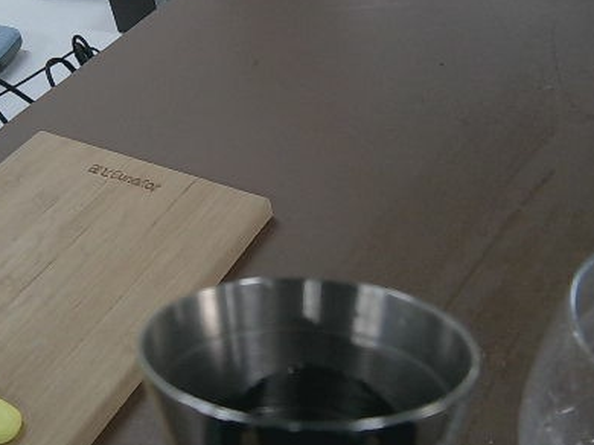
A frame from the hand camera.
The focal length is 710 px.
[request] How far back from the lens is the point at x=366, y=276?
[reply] approximately 459mm
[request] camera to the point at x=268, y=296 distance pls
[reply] approximately 235mm
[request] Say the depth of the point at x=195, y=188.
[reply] approximately 515mm
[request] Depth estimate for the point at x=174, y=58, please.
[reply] approximately 697mm
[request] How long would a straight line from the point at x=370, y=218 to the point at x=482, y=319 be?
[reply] approximately 108mm
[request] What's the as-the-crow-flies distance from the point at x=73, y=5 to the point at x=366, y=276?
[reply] approximately 812mm
